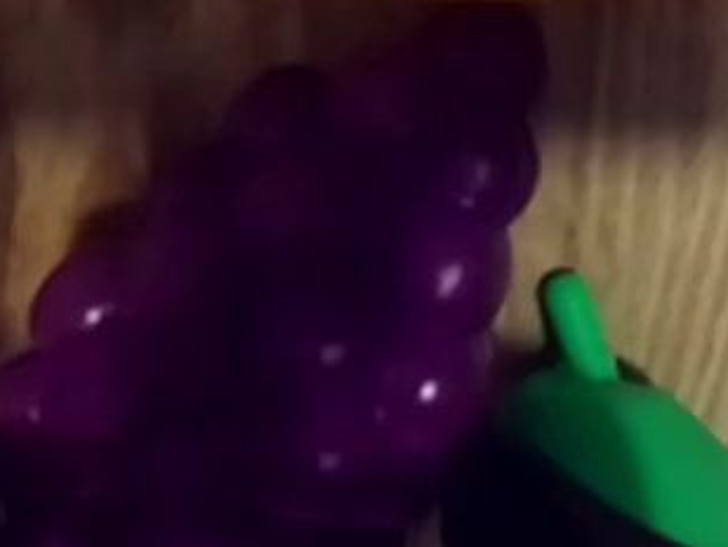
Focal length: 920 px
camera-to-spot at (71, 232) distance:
16.4 centimetres.
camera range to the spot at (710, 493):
13.7 centimetres.
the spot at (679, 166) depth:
15.7 centimetres.
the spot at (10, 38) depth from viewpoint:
15.0 centimetres.
